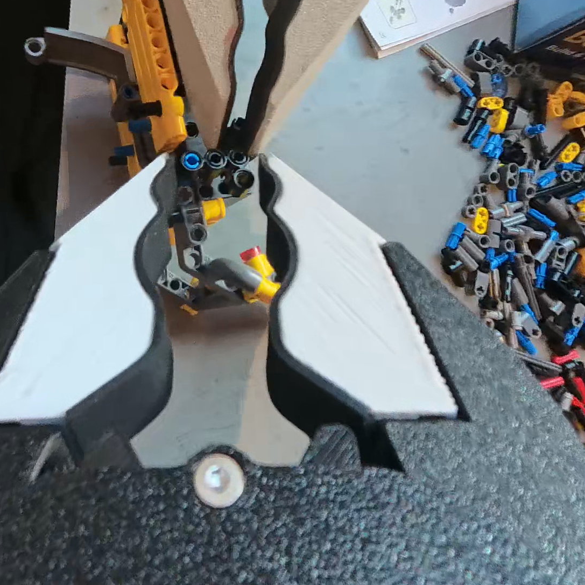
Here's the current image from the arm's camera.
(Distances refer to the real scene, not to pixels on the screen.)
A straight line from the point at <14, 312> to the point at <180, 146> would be 95 millimetres long.
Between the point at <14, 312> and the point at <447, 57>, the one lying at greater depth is the point at <447, 57>.
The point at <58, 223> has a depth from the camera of 195 millimetres.
